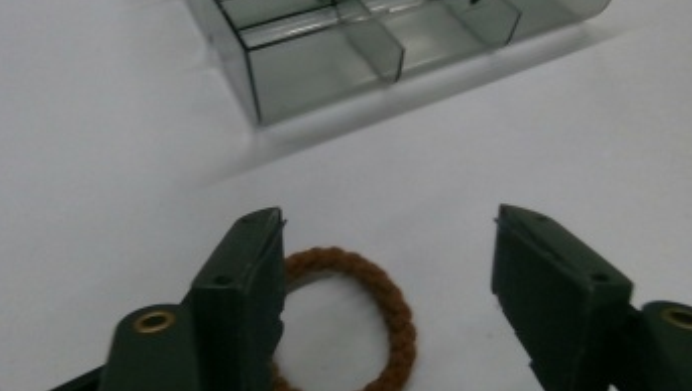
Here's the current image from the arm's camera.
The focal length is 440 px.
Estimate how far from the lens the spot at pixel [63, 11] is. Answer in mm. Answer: 224 mm
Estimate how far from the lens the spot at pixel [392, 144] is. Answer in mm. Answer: 181 mm
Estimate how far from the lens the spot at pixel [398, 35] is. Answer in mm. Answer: 166 mm
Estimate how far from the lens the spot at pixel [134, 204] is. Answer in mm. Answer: 160 mm
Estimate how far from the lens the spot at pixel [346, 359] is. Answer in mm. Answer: 130 mm
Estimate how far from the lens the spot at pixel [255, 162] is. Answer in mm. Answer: 173 mm
